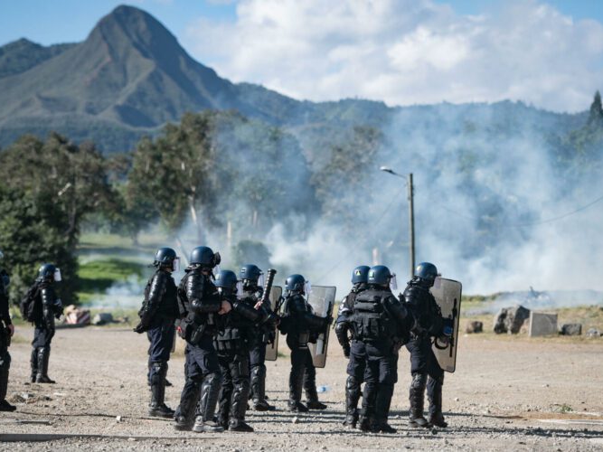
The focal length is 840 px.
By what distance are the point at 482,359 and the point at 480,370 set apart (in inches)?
101

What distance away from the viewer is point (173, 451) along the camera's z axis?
343 inches

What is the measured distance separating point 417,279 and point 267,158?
62.0m

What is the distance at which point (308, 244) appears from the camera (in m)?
70.9

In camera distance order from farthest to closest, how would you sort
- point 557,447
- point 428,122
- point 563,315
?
point 428,122
point 563,315
point 557,447

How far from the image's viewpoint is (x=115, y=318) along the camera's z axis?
4070 cm

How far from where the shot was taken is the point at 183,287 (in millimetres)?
10435

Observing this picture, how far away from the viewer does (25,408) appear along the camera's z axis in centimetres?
1242

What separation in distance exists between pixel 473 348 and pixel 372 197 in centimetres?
4355

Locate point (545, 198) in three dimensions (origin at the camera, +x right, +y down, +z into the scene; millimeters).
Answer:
(17783, -2009, 61217)

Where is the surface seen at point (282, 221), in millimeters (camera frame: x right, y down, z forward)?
(-1714, -449, 75747)

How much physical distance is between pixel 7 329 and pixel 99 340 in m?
18.7

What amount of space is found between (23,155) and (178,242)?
14.9m

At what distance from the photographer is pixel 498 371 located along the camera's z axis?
20133 millimetres

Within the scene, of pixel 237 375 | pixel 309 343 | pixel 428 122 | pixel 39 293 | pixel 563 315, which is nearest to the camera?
pixel 237 375

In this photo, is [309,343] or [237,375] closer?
[237,375]

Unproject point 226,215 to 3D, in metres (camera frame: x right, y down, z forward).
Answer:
(-6.08, -0.84, 68.05)

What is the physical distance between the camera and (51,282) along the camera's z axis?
1638cm

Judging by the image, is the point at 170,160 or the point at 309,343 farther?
the point at 170,160

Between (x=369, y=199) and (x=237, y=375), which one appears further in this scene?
(x=369, y=199)

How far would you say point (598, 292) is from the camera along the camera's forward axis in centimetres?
4775

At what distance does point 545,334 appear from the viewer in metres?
29.2

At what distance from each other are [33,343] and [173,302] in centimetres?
576
